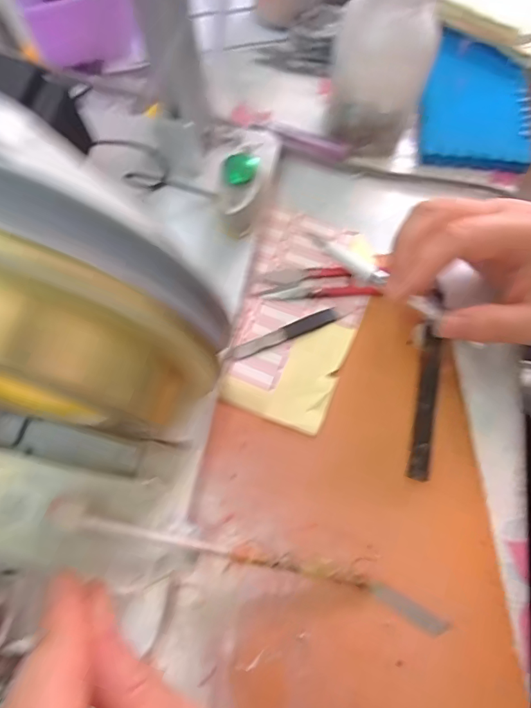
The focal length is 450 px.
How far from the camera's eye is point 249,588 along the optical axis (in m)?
0.244

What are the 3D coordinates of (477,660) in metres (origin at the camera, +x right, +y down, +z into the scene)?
(0.108, 0.157, 0.230)

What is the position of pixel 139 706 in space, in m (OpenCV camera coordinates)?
(-0.034, 0.096, 0.121)

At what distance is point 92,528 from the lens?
220mm

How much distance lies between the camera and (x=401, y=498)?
26.0 cm

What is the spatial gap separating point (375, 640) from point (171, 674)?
0.350ft

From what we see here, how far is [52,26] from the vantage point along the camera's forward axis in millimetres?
350

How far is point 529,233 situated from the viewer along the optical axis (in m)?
0.222

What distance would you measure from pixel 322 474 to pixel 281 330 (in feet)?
0.312

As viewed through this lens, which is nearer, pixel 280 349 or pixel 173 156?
pixel 280 349

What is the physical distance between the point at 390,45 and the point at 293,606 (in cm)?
33.5

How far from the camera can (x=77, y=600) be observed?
12.7cm

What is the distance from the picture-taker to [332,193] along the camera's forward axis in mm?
343

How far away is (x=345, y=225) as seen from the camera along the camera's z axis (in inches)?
12.95

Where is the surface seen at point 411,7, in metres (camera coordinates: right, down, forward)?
(0.086, -0.203, 0.263)

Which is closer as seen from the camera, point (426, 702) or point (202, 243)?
point (426, 702)

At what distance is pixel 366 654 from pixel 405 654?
0.065ft

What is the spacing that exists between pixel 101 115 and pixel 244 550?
0.327 m

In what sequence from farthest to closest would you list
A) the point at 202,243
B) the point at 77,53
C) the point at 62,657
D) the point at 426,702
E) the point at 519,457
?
the point at 77,53
the point at 202,243
the point at 519,457
the point at 426,702
the point at 62,657

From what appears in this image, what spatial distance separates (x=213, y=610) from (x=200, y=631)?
1.1cm

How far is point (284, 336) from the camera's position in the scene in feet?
0.967

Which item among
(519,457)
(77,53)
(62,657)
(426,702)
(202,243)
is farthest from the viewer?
(77,53)

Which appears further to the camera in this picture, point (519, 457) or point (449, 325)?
point (519, 457)
